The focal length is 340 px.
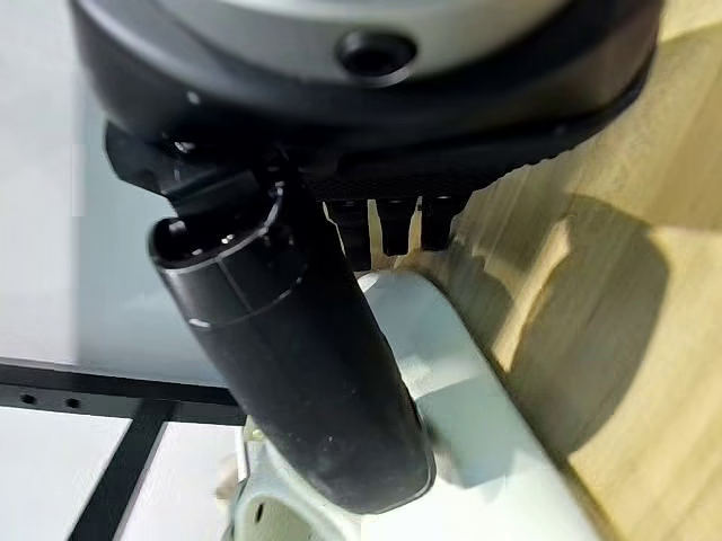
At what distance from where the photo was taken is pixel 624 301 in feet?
0.317

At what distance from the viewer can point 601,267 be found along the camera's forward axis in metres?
0.105

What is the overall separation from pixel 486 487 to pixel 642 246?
82 mm

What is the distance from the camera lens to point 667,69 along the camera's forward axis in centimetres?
9.5

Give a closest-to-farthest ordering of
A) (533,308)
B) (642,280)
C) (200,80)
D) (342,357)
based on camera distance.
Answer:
(200,80) → (342,357) → (642,280) → (533,308)

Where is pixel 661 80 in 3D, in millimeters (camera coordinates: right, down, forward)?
(85, -56, 96)

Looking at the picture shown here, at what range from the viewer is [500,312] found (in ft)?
0.476

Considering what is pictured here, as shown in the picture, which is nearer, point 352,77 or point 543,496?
point 352,77

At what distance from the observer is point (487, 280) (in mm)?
156

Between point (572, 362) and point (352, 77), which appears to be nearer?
point (352, 77)

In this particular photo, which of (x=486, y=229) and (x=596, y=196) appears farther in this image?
(x=486, y=229)

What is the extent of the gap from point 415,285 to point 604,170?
0.088m

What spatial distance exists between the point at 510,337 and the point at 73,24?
146 millimetres

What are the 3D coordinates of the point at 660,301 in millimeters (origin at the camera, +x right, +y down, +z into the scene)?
(77, 6, 87)

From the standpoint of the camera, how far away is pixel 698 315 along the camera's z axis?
79 mm

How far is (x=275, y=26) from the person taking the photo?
3.8 cm

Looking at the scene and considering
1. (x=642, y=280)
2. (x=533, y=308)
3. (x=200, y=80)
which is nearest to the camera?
(x=200, y=80)

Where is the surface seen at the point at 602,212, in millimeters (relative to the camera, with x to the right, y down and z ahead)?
(76, -21, 108)

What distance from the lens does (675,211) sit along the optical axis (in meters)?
0.088

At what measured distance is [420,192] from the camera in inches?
3.08

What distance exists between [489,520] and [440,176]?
0.312 feet

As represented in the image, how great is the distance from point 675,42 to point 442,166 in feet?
0.301

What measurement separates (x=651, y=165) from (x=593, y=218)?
20 mm
